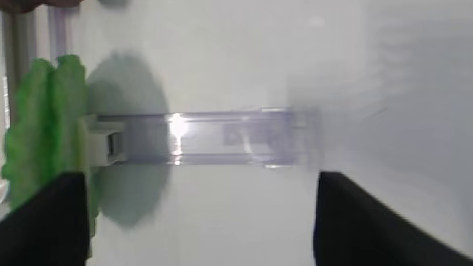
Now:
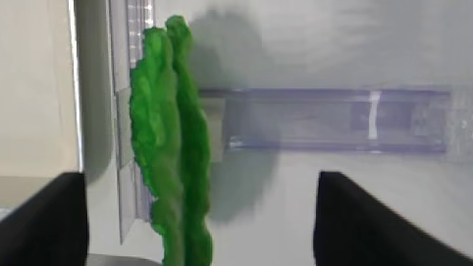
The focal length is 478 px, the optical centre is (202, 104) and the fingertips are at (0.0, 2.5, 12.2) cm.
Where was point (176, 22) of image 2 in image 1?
[70, 58]
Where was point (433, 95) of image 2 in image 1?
[282, 115]
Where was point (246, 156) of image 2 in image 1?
[144, 169]
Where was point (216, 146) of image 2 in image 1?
[101, 152]
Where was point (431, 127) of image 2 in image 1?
[283, 141]
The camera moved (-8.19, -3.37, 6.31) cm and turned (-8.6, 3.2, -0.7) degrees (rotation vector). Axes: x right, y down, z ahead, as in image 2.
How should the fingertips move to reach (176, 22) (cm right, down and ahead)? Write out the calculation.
Match in image 1: (70, 58)
Lens distortion: small
With the camera's turn undone = (70, 58) rotated by (8.6, -3.2, 0.7) degrees = (38, -19)
Shift in x = 38 − 176 = -138 px
Pixels from centre = 38 − 202 = -164 px
Depth = (focal length × move right − pixels from centre × move ahead) ÷ shift = (478 × (-8.19) − (-164) × 6.31) ÷ (-138) = (-3914.82 − (-1034.84)) ÷ (-138) = -2879.98 ÷ (-138) = 20.9 cm
Right of the camera = (x − centre x) × depth ÷ focal length = (176 − 202) × 20.9 ÷ 478 = -1.1 cm
Down from the camera = (y − centre y) × depth ÷ focal length = (22 − 104) × 20.9 ÷ 478 = -3.6 cm
Offset = (right, down, depth) − fingertips = (-1.1, -3.6, 20.9) − (0.0, 2.5, 12.2) = (-1.1, -6.1, 8.7) cm
Between the fingers? no
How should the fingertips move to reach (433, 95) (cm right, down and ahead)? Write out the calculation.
Match in image 1: (282, 115)
Lens distortion: small
With the camera's turn undone = (282, 115) rotated by (8.6, -3.2, 0.7) degrees = (256, 44)
Shift in x = 256 − 433 = -177 px
Pixels from centre = 256 − 202 = 54 px
Depth = (focal length × move right − pixels from centre × move ahead) ÷ shift = (478 × (-8.19) − 54 × 6.31) ÷ (-177) = (-3914.82 − 340.74) ÷ (-177) = -4255.56 ÷ (-177) = 24.0 cm
Right of the camera = (x − centre x) × depth ÷ focal length = (433 − 202) × 24.0 ÷ 478 = 11.6 cm
Down from the camera = (y − centre y) × depth ÷ focal length = (95 − 104) × 24.0 ÷ 478 = -0.5 cm
Offset = (right, down, depth) − fingertips = (11.6, -0.5, 24.0) − (0.0, 2.5, 12.2) = (11.6, -3.0, 11.8) cm
Between the fingers? no
